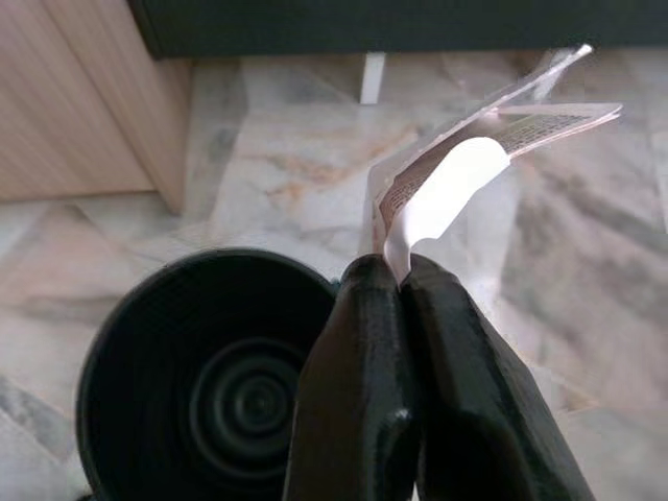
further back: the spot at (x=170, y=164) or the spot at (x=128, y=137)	The spot at (x=170, y=164).
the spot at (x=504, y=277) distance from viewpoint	81.5 centimeters.
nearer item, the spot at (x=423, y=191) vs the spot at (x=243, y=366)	The spot at (x=423, y=191).
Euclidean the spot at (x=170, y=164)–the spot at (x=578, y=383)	84.2 centimeters.
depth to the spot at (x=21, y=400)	68.1 centimeters.
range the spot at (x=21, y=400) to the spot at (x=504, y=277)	86.7 centimeters.
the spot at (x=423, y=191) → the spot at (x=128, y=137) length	62.8 centimeters.
